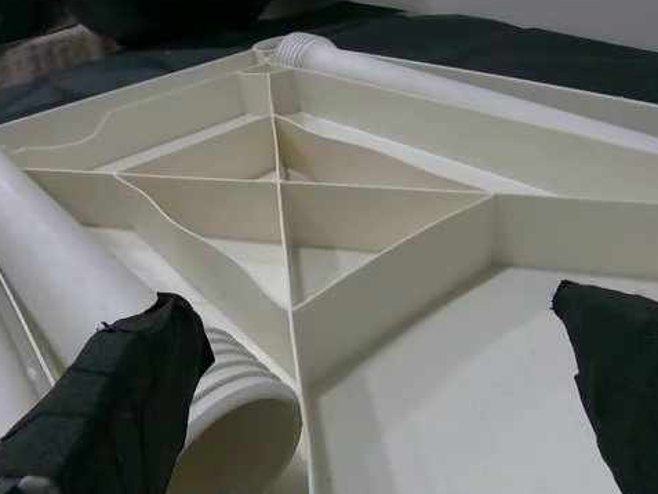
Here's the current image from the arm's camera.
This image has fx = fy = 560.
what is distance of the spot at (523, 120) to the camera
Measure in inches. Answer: 11.6 inches
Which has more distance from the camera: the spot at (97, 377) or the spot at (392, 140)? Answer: The spot at (392, 140)
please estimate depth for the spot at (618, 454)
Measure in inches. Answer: 3.1 inches
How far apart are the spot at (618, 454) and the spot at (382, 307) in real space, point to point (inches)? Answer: 5.4 inches
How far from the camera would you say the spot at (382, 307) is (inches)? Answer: 8.4 inches
